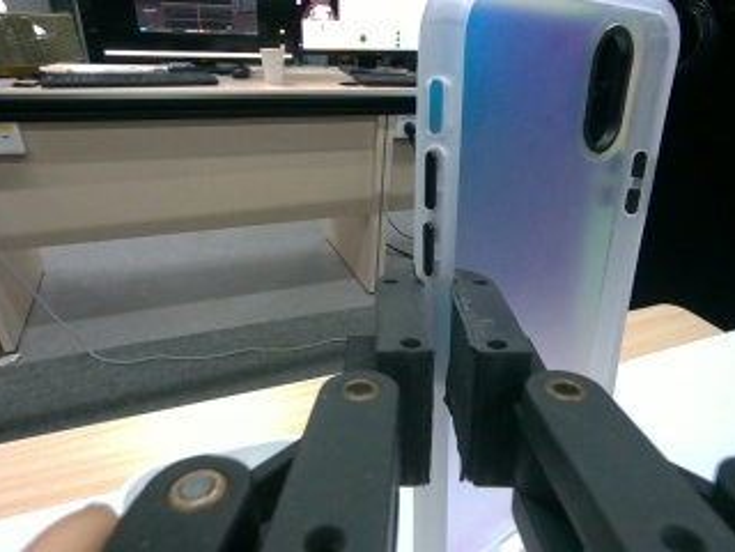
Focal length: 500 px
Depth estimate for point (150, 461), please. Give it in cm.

41.2cm

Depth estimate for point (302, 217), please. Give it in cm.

171.5cm

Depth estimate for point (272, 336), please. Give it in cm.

167.2cm

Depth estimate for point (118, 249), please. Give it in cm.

218.7cm

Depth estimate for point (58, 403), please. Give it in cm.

136.2cm

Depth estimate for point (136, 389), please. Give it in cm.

142.6cm

